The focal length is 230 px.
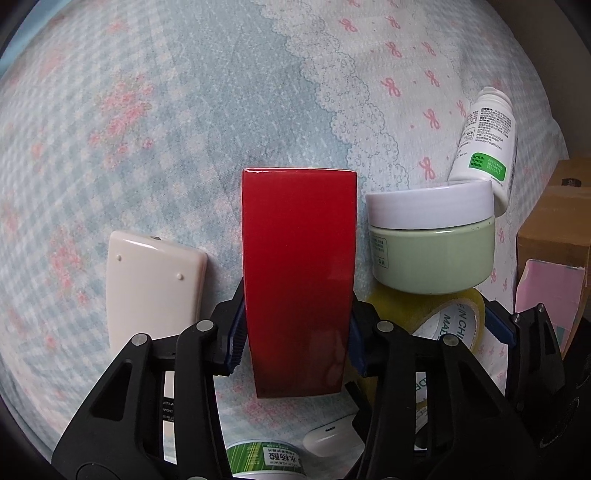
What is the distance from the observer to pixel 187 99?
0.10 meters

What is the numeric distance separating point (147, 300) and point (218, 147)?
8.2 centimetres

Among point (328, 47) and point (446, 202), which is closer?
point (446, 202)

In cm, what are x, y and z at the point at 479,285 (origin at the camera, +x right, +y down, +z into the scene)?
(15.8, 5.2, 14.4)

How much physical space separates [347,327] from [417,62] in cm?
18.8

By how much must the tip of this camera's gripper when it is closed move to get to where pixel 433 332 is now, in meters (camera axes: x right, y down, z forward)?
(0.105, 0.047, 0.008)

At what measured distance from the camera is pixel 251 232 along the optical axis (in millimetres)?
81

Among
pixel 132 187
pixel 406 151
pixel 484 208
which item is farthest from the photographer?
pixel 406 151

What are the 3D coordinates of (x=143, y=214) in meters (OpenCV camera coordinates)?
(-0.078, -0.006, 0.098)

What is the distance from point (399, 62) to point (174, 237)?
18.5cm

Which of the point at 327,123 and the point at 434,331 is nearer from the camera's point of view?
the point at 327,123

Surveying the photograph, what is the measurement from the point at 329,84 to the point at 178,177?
9.8 centimetres

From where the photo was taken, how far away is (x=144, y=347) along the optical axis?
61 mm

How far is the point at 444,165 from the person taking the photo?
131 millimetres

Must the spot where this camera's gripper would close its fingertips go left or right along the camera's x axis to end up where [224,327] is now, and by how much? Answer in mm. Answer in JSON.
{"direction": "left", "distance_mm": 28}

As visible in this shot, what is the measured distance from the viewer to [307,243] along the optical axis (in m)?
0.08

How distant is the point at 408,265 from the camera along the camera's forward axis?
3.23 inches

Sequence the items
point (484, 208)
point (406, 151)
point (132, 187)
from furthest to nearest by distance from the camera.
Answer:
point (406, 151), point (132, 187), point (484, 208)

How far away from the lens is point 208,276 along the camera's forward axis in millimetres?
107

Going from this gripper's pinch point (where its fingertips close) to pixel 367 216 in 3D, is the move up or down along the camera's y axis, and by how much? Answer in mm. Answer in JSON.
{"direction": "up", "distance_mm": 40}

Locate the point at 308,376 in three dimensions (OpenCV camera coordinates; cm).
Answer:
(0.6, 6.9, 8.7)

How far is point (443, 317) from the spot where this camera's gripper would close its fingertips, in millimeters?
120

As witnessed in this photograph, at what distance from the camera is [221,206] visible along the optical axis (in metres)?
0.11

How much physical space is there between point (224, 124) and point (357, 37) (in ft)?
0.38

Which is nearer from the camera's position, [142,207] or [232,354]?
[232,354]

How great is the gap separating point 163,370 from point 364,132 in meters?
0.15

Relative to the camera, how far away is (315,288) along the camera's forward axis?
0.278 ft
